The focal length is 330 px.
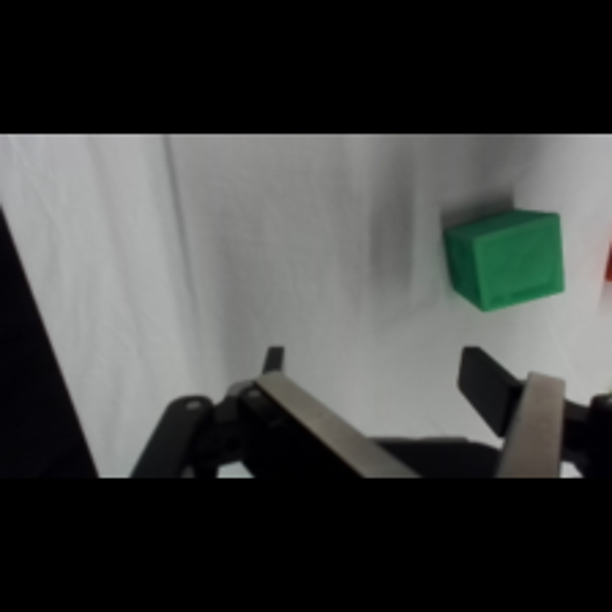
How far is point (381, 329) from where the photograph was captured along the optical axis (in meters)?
0.292

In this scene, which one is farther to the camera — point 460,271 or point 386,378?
point 386,378

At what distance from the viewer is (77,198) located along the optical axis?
266 millimetres

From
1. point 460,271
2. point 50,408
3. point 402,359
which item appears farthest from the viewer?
point 50,408

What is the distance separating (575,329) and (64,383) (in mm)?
472

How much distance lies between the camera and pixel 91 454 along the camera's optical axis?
348mm

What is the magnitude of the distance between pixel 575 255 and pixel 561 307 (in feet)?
0.144

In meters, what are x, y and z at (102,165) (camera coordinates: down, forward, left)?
(-0.113, 0.258, 0.160)

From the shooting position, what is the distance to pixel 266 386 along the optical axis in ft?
0.345

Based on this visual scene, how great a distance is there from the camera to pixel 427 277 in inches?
10.87

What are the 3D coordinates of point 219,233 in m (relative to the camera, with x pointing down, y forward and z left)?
(-0.063, 0.271, 0.072)

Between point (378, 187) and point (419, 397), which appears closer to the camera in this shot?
point (378, 187)

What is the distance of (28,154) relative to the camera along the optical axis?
257 mm

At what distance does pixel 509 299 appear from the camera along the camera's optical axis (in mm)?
228

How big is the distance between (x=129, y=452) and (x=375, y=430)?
25.5 cm

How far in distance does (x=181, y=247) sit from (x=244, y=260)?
0.175 ft

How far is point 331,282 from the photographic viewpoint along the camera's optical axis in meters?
0.281
